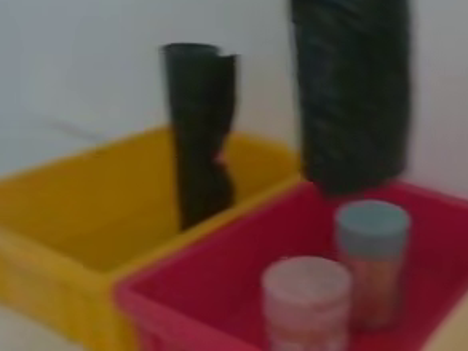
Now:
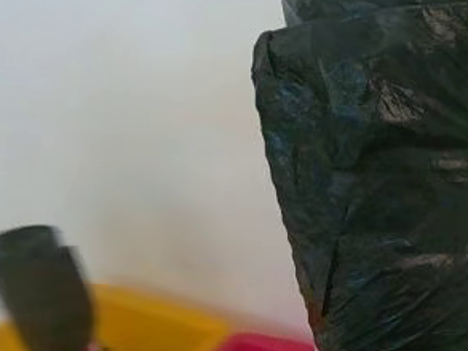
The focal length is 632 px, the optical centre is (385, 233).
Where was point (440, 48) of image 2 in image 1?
out of view
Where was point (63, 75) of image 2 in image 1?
out of view
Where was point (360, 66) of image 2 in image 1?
out of view
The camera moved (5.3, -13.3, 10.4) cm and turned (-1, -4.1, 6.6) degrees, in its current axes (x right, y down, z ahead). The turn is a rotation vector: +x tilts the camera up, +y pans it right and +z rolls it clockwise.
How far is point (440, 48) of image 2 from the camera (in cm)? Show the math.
Match in image 1: out of view, so can't triangulate
Estimated depth ≈ 7.9 cm
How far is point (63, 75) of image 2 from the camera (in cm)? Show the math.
Match in image 1: out of view, so can't triangulate
Estimated depth ≈ 47.8 cm
